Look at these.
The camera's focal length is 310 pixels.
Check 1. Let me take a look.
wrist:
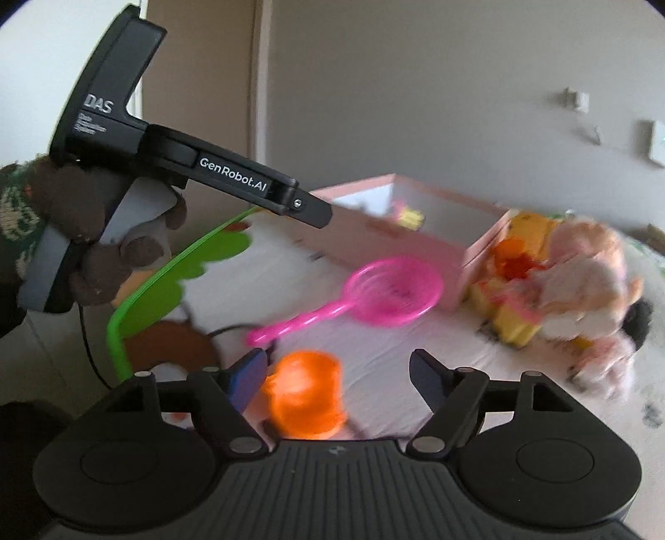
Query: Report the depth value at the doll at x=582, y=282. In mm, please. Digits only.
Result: 186
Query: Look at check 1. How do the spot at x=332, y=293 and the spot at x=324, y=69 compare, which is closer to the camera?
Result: spot at x=332, y=293
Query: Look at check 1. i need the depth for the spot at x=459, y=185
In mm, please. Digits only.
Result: 1143
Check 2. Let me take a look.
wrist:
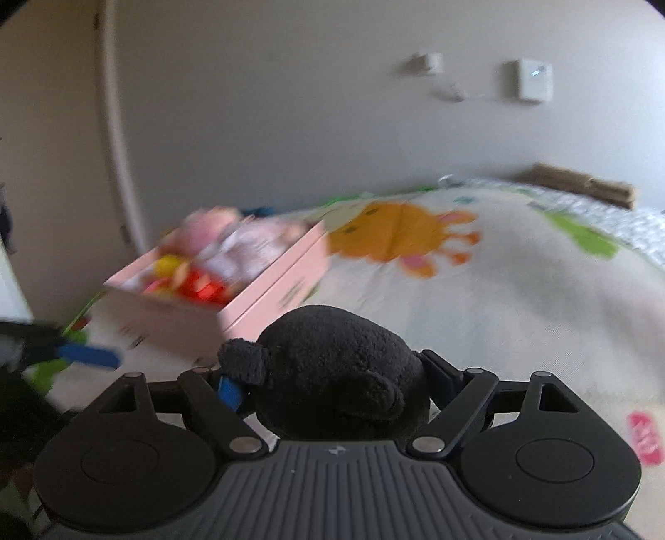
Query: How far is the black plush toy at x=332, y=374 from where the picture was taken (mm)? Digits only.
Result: 100
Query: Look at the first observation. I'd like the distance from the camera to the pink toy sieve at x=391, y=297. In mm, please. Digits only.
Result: 283
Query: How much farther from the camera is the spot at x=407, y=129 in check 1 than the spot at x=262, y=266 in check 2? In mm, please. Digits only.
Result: 882
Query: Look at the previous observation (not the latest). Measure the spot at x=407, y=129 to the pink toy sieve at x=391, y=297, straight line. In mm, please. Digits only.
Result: 1114
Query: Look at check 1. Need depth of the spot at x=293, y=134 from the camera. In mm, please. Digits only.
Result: 1462
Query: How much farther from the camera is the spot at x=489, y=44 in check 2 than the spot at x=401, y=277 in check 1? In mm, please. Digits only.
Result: 477
